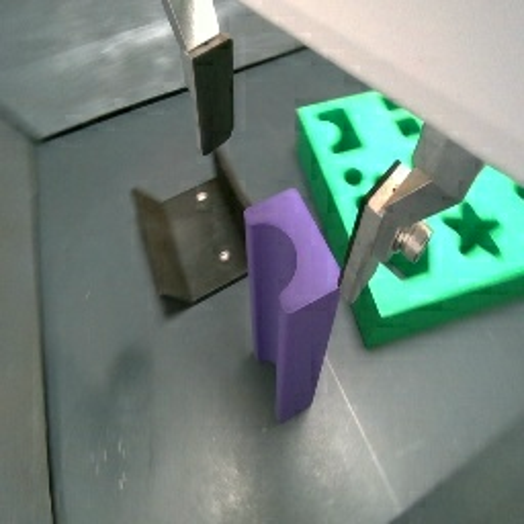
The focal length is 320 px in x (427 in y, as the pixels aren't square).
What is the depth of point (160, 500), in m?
0.258
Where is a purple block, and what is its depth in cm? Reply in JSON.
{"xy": [287, 326], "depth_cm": 17.0}
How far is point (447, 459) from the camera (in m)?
0.265
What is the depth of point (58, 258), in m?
0.369
